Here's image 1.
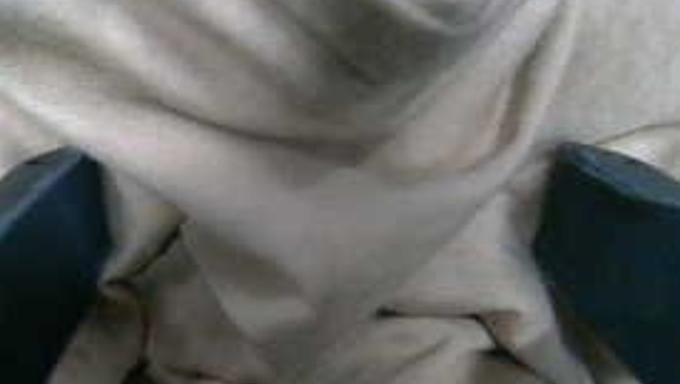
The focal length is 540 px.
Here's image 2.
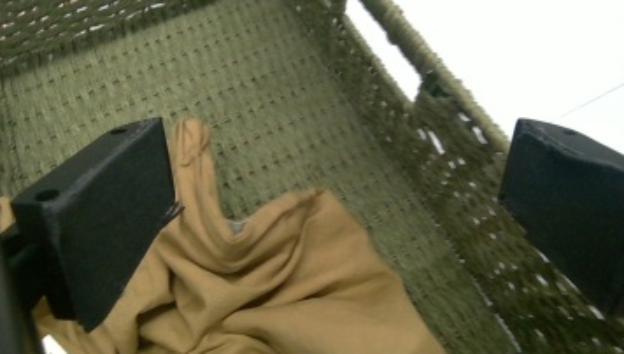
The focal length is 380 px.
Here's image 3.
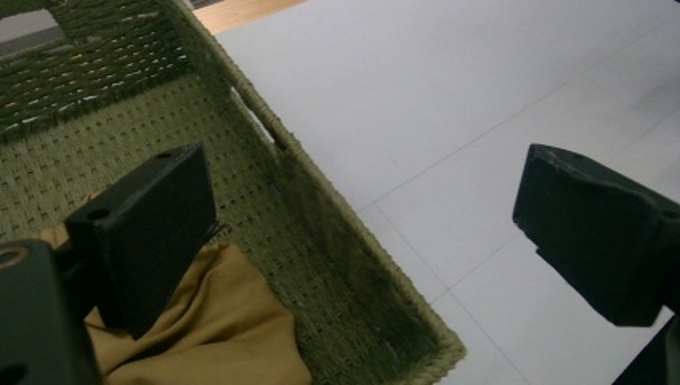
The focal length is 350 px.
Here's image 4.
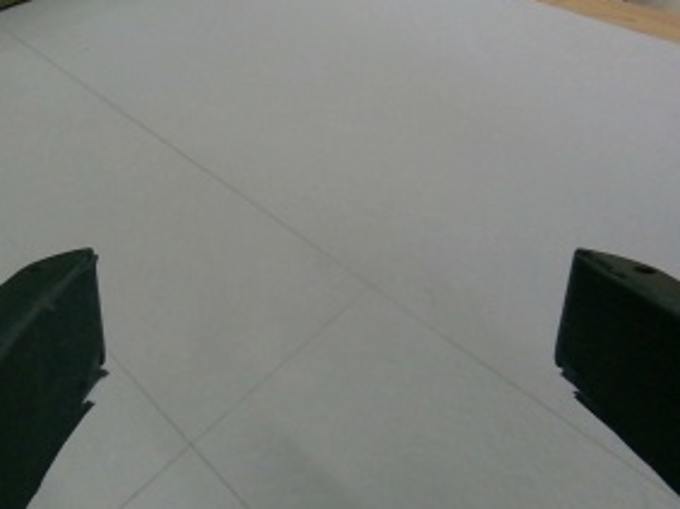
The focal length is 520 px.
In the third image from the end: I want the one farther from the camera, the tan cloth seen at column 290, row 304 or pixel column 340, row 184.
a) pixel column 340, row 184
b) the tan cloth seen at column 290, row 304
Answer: a
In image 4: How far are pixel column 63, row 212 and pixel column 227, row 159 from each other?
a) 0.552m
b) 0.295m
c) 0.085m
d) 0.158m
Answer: c
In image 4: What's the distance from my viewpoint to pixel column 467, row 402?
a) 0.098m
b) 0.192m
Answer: b
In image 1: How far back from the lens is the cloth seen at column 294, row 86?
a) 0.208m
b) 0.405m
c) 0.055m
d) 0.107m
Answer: c
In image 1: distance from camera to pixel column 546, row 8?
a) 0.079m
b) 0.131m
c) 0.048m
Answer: a
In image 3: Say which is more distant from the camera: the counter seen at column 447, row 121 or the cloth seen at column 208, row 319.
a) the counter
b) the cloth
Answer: a
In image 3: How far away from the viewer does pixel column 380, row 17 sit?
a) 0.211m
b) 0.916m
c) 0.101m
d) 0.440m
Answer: d
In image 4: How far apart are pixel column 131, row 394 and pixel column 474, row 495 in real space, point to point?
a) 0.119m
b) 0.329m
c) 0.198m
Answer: a
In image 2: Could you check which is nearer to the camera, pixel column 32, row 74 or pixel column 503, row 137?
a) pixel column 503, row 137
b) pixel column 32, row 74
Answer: a
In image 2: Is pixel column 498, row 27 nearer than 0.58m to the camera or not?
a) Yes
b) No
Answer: a
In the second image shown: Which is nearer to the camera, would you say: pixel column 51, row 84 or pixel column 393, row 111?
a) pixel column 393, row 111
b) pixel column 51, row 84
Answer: a
